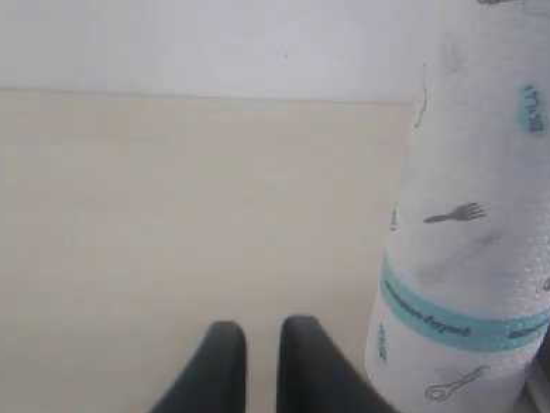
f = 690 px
Question: To back off from the paper towel roll, should the gripper head right or left in the camera's view?
Answer: left

Question: Which way must the camera pan, right or left, for the paper towel roll to arrive at the middle of the frame?
Answer: right

